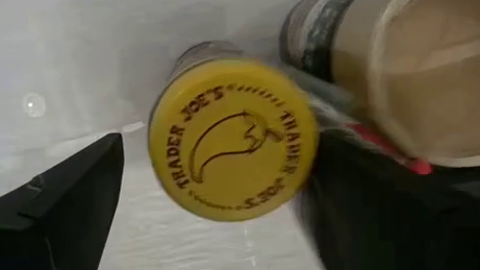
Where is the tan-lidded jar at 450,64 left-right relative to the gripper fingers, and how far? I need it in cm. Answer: right by 6.3 cm
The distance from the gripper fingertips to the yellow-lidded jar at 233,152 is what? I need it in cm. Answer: 1.4 cm
